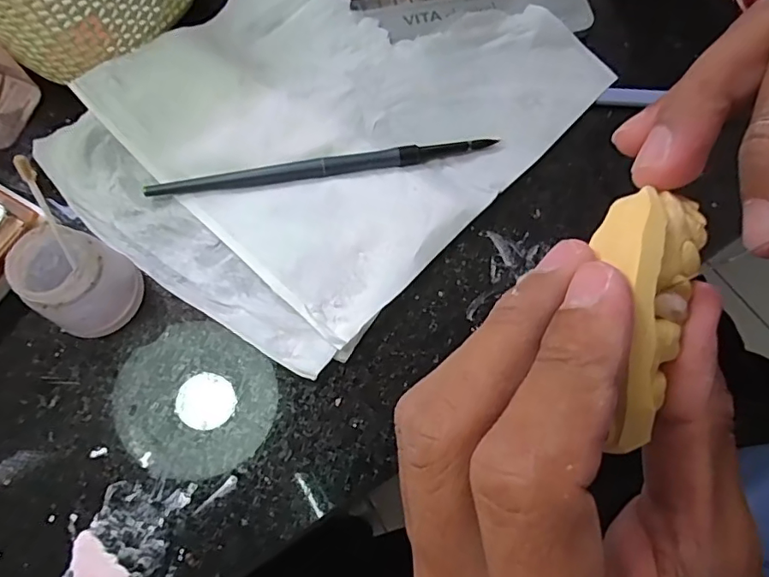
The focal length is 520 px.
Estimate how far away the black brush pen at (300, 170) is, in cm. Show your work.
Opposite edges: (143, 192), (497, 143)
Actual size across the view ≈ 16.9 cm
Apparent size = √((497 − 143)² + (192 − 143)²) = 357 px
Distance from the camera = focal length × actual size ÷ apparent size = 520 × 16.9 ÷ 357 = 24.6 cm
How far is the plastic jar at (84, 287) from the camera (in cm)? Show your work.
Opposite edges: (16, 242), (131, 319)
Actual size across the view ≈ 5.7 cm
Apparent size = √((131 − 16)² + (319 − 242)²) = 138 px
Distance from the camera = focal length × actual size ÷ apparent size = 520 × 5.7 ÷ 138 = 21.5 cm
